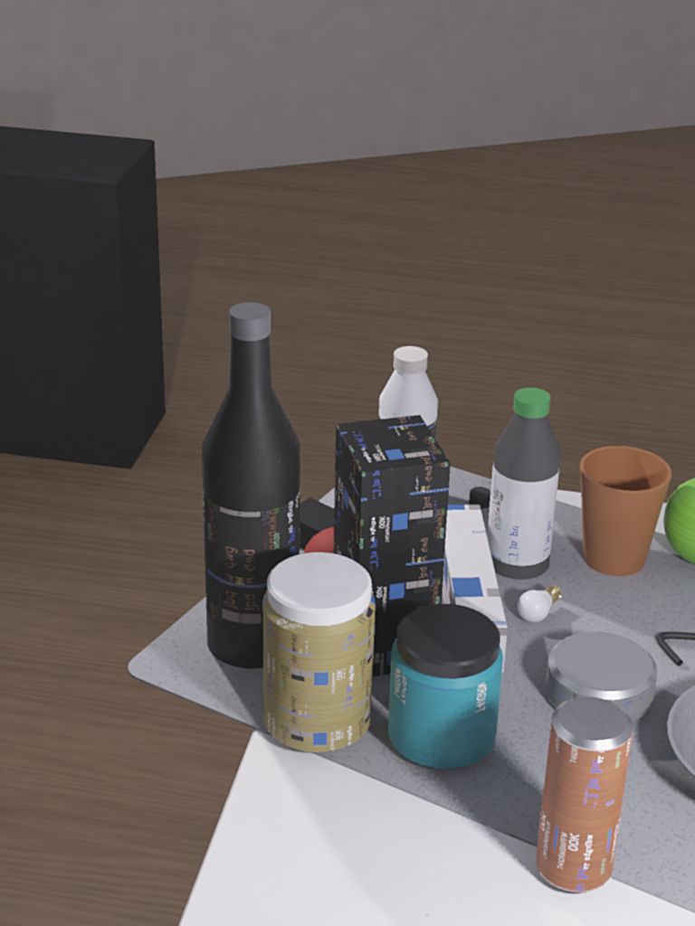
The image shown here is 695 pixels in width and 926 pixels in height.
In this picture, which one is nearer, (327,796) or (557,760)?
(557,760)

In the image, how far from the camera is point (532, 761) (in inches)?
48.38

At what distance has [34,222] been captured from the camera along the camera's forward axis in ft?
8.503

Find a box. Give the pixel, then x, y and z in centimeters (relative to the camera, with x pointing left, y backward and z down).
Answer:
[392,517], at (-3.4, -123.7, 4.2)

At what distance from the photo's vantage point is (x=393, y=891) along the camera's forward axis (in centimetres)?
111.5

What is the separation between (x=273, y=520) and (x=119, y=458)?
1.575 meters

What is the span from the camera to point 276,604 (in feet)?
3.864

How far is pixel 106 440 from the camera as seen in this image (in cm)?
277.5

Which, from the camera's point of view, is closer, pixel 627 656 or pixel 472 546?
pixel 627 656

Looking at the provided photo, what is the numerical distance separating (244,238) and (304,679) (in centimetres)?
257.9

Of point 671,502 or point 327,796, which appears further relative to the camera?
point 671,502

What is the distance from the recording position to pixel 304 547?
57.78 inches

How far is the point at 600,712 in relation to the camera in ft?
3.515

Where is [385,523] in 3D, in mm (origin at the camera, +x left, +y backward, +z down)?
(-29, -1238, 46)

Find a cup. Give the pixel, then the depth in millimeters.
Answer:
[621, 513], 1399 millimeters

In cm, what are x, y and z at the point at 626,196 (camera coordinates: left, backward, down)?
(-67.5, -394.5, -64.5)

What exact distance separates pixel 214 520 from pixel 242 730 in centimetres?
101.1

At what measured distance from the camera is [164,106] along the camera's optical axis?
12.784ft

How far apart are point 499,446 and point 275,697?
31.7 cm
